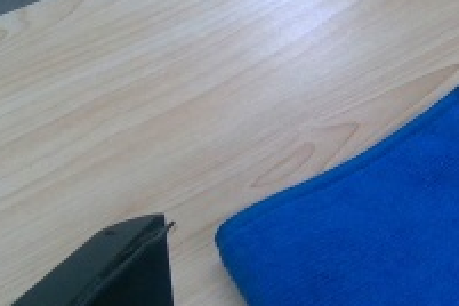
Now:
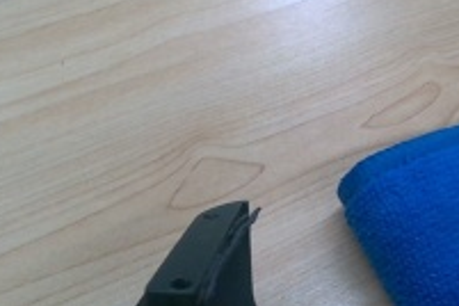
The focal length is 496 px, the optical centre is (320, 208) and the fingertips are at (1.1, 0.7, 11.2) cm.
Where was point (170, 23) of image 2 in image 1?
[109, 124]
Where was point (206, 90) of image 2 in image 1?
[136, 172]
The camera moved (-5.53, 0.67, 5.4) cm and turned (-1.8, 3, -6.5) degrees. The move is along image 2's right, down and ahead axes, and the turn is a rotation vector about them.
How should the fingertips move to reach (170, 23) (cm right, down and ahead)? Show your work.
Match in image 1: (109, 124)
Lens distortion: small
Corrected for the turn = (109, 124) rotated by (1.8, -3, 6.5) degrees = (88, 80)
Parallax in x = 88 - 170 = -82 px
Pixels from centre = 88 - 320 = -232 px
Depth = (focal length * move right - pixels from centre * move ahead) / parallax = (496 * (-5.53) - (-232) * 5.4) / (-82) = (-2742.88 - (-1252.8)) / (-82) = -1490.08 / (-82) = 18.2 cm
Right of the camera = (x - centre x) * depth / focal length = (170 - 320) * 18.2 / 496 = -5.5 cm
Down from the camera = (y - centre y) * depth / focal length = (23 - 208) * 18.2 / 496 = -6.8 cm
From the fingertips = (right, down, depth) - fingertips = (-5.5, -6.8, 18.2) - (1.1, 0.7, 11.2) = (-6.6, -7.5, 7.0) cm
Would the fingertips close on that exact spot? no
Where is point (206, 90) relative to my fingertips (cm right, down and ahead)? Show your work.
Match in image 1: (136, 172)
Lens distortion: small
Corrected for the turn = (136, 172) rotated by (1.8, -3, 6.5) degrees = (112, 133)
Parallax in x = 112 - 206 = -94 px
Pixels from centre = 112 - 320 = -208 px
Depth = (focal length * move right - pixels from centre * move ahead) / parallax = (496 * (-5.53) - (-208) * 5.4) / (-94) = (-2742.88 - (-1123.2)) / (-94) = -1619.68 / (-94) = 17.2 cm
Right of the camera = (x - centre x) * depth / focal length = (206 - 320) * 17.2 / 496 = -4.0 cm
Down from the camera = (y - centre y) * depth / focal length = (90 - 208) * 17.2 / 496 = -4.1 cm
From the fingertips = (right, down, depth) - fingertips = (-4.0, -4.1, 17.2) - (1.1, 0.7, 11.2) = (-5.1, -4.8, 6.0) cm
Would the fingertips close on that exact spot? no
